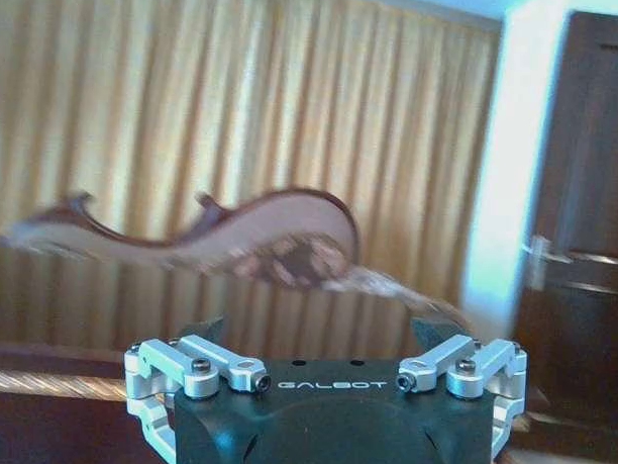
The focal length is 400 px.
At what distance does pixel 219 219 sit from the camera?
197.9cm

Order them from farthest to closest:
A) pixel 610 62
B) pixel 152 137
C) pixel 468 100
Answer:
pixel 468 100 > pixel 152 137 > pixel 610 62

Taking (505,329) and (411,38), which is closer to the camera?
(505,329)

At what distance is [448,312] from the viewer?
122.7 cm

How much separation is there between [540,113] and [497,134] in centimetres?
33.6

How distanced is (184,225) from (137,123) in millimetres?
666

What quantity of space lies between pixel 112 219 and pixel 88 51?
39.40 inches

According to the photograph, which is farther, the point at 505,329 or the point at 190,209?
the point at 190,209

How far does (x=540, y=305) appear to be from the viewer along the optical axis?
6.066ft

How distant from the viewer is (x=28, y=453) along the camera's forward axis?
1.173 feet

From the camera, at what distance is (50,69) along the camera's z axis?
2244 millimetres

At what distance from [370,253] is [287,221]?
0.941m

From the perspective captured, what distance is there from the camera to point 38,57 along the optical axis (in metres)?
2.227

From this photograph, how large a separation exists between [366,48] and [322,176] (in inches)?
34.97

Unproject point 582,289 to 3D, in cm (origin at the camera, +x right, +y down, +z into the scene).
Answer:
(125.9, 26.6, 183.5)

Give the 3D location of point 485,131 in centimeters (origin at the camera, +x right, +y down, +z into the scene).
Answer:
(122.2, -69.5, 276.5)

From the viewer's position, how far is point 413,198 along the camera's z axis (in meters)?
2.718

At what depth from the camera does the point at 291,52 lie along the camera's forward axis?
2.502 meters

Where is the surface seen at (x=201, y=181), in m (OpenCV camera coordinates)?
(-0.669, -0.313, 2.440)

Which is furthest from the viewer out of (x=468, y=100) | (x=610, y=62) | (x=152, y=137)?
(x=468, y=100)

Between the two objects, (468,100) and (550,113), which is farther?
(468,100)

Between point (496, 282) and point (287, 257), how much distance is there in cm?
112.9

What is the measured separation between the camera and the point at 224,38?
2410 mm
